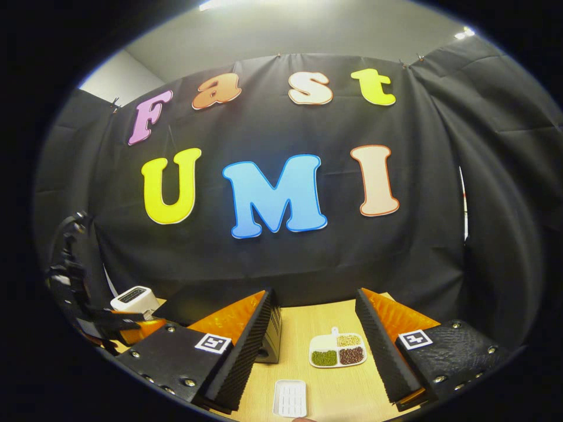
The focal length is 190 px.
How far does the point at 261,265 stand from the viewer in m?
0.664

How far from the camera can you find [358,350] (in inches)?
13.39

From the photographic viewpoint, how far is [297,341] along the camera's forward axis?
44.3cm

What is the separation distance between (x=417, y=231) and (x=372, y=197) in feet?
0.856

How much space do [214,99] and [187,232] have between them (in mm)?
625

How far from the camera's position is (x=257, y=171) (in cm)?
64.9

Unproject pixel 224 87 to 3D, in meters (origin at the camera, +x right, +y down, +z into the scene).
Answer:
(-0.276, -0.606, 0.620)

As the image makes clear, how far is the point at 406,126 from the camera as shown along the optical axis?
0.596 metres

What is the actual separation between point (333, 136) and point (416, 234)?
21.80 inches

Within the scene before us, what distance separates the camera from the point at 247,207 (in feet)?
2.155

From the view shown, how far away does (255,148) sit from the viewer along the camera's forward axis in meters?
0.645

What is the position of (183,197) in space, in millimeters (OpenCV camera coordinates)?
(-374, -59, 637)

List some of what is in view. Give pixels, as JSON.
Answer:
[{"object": "wooden table", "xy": [336, 392]}, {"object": "small white tray", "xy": [290, 398]}]

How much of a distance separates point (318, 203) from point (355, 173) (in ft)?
0.615

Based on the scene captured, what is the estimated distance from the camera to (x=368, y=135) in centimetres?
62.2
